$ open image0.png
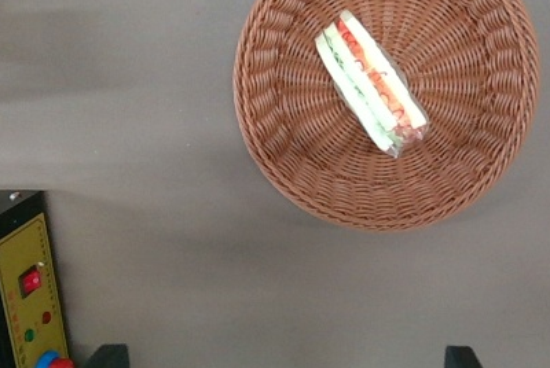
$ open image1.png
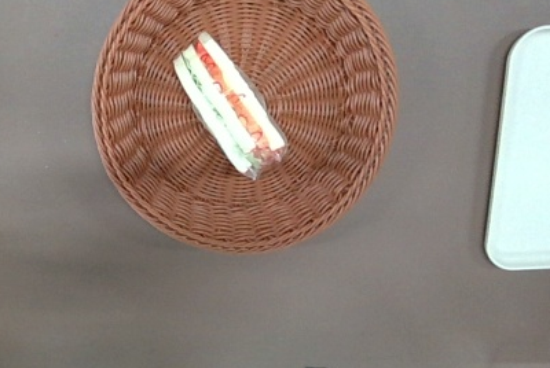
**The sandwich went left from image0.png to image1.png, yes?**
Yes

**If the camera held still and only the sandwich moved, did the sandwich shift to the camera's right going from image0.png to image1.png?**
No

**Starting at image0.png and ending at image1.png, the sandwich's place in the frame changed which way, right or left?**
Left

